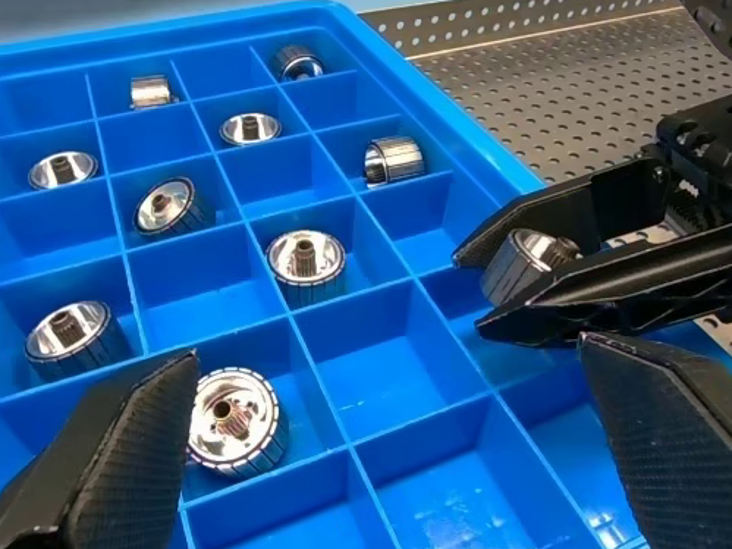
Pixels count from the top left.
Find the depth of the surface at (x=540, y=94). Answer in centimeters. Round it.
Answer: Looks like 41 cm.
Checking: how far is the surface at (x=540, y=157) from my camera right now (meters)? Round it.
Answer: The surface at (x=540, y=157) sits about 0.35 m away.
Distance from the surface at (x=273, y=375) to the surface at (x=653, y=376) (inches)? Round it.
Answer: The distance is about 7 in.
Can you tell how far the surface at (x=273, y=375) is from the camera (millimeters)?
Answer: Its depth is about 234 mm.
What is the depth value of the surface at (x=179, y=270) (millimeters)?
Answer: 252 mm from the camera.
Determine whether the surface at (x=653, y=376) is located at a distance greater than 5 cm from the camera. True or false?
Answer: True
